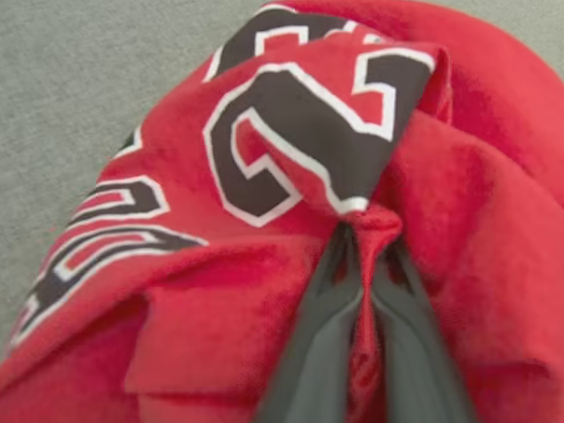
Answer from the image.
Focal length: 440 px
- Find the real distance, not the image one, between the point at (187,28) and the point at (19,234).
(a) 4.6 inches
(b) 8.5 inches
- (a)
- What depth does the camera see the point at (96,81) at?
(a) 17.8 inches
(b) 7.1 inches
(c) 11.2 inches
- (b)
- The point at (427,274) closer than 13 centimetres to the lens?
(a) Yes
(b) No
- (a)
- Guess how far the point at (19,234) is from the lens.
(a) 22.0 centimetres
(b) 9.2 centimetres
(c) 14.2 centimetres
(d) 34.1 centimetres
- (c)
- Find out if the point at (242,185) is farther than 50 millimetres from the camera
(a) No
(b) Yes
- (b)
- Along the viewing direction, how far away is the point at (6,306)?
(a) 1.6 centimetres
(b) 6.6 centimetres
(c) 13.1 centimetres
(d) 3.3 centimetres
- (c)
